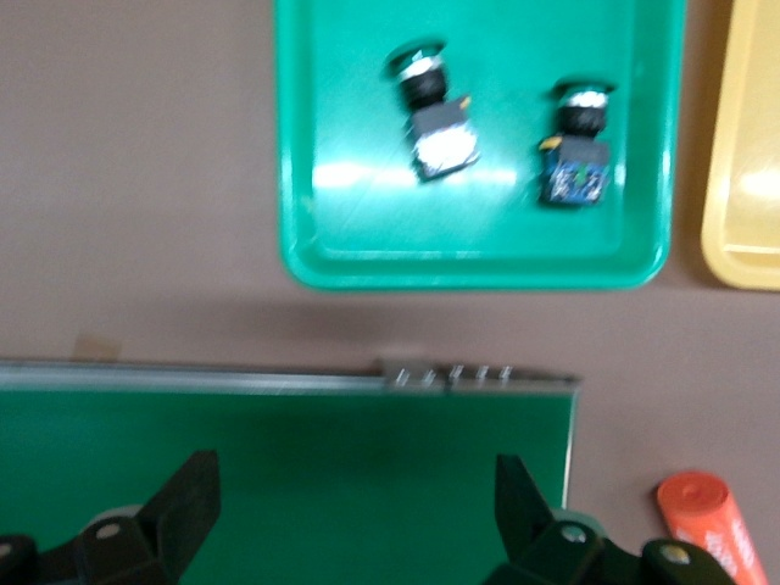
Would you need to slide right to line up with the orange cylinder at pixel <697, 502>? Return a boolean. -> True
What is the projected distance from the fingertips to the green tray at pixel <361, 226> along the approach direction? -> Roughly 0.162m
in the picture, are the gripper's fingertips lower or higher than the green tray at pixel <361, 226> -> Lower
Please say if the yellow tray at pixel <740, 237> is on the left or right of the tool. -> Right
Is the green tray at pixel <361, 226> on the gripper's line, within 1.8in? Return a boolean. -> False
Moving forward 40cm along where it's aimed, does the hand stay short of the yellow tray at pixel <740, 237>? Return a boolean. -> False
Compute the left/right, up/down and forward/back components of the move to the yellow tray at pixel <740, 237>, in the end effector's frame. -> Right: 0.260m / up: 0.080m / forward: 0.177m
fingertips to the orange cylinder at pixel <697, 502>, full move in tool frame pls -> Right: 0.225m / down: 0.104m / forward: 0.149m
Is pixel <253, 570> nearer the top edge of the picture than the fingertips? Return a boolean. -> False
